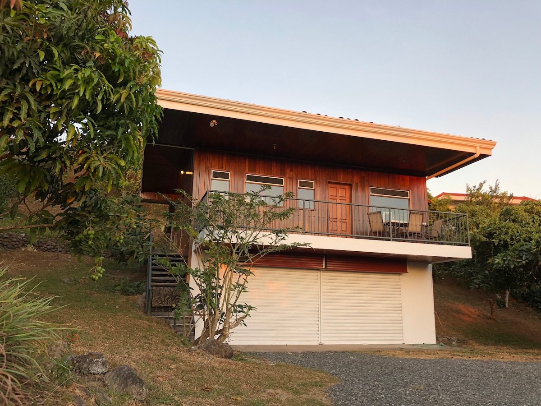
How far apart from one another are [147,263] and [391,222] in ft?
23.5

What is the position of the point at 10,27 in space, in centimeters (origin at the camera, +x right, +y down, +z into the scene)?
(-216, -145, 359)

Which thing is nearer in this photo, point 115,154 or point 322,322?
point 115,154

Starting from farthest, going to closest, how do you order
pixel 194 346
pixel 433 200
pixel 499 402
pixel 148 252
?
pixel 433 200 > pixel 148 252 > pixel 194 346 > pixel 499 402

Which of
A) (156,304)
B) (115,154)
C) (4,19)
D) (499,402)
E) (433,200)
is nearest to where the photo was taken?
(4,19)

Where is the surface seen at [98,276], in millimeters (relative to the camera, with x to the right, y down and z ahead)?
(-1849, 792, 4648)

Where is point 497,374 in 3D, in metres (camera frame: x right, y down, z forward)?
(3.51, 2.65, 6.69)

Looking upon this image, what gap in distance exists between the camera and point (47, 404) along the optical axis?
307cm

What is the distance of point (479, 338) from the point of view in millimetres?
14914

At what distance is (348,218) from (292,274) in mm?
2261

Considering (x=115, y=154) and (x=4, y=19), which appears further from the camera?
(x=115, y=154)

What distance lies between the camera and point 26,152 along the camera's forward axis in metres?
4.02

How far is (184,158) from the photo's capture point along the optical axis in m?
12.4

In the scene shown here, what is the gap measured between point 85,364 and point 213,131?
708cm

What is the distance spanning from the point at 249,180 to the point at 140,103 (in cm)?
741

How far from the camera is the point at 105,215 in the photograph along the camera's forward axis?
15.6 ft

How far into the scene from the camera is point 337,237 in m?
11.2

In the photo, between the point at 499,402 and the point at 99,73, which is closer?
the point at 99,73

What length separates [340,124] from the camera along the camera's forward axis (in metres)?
10.2

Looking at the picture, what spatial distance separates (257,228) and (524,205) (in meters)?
10.6

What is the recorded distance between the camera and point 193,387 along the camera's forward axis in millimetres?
4762

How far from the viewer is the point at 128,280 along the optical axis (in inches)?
530

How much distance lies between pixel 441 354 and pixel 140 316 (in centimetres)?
649
